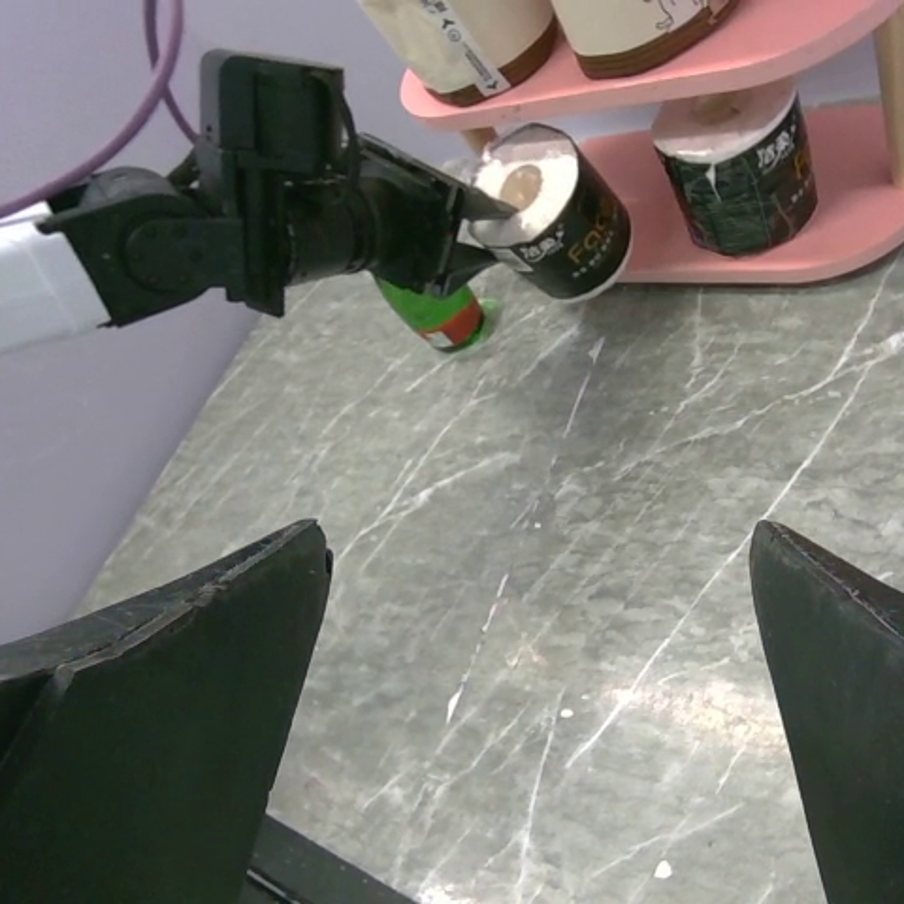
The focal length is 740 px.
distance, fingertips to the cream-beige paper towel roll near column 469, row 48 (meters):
0.447
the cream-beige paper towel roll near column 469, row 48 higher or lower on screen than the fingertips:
higher
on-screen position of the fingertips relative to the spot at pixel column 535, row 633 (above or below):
above
